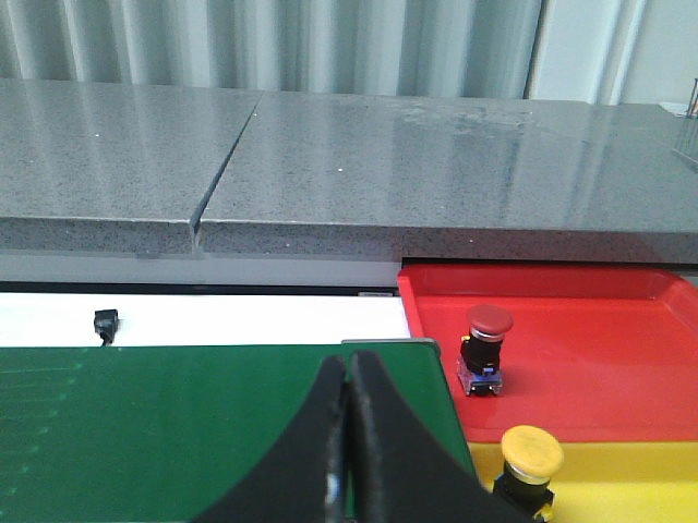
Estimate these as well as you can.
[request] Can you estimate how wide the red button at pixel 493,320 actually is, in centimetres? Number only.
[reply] 3.6
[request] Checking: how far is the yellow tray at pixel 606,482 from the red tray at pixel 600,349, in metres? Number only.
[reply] 0.171
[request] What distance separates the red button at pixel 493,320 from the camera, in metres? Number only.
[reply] 0.452
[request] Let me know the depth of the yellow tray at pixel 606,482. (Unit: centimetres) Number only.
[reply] 40.4
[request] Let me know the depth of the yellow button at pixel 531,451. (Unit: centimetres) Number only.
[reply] 33.3
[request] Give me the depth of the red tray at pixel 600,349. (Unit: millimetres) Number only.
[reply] 545
